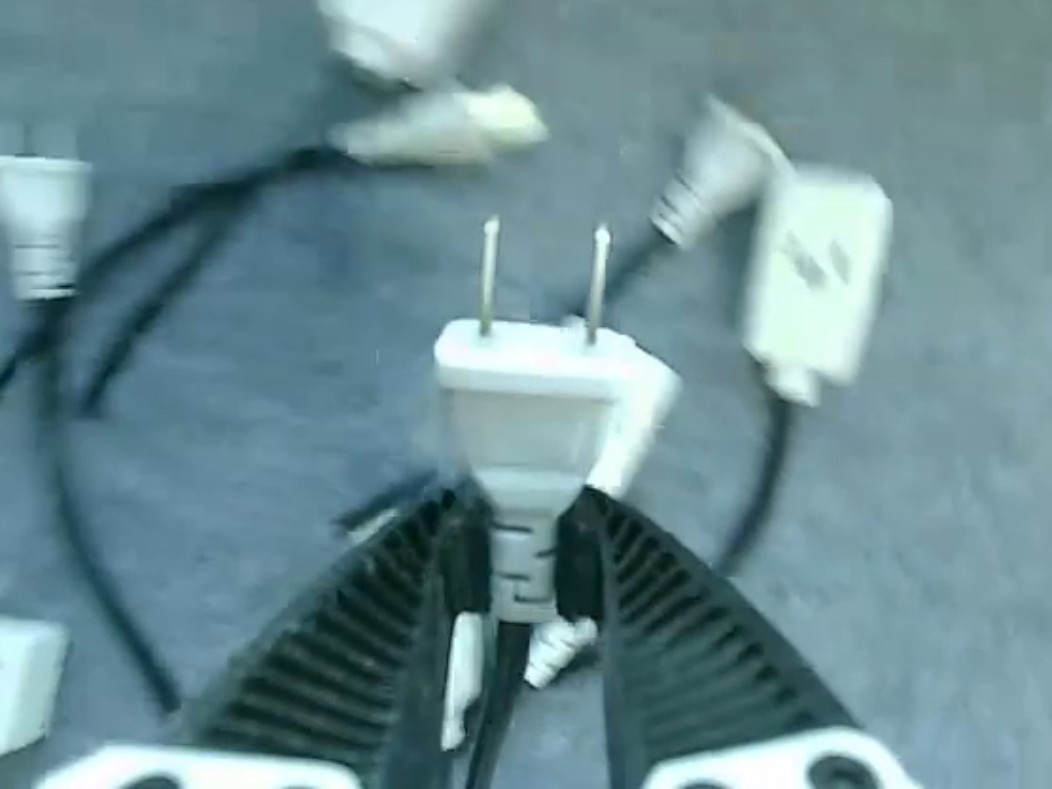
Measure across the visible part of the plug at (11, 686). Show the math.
Physical size ~ 3.1 cm
Endpoints: (11, 619), (11, 752)
Size in the image = 752 - 619 = 133 px
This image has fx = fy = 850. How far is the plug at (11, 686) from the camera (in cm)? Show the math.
Distance = focal length * physical size / size in the image = 850 * 3.1 / 133 = 19.8 cm
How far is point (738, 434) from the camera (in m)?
0.238
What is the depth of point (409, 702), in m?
0.086
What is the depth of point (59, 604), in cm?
22.5
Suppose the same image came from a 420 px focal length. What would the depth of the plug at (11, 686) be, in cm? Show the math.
Distance = focal length * physical size / size in the image = 420 * 3.1 / 133 = 9.8 cm
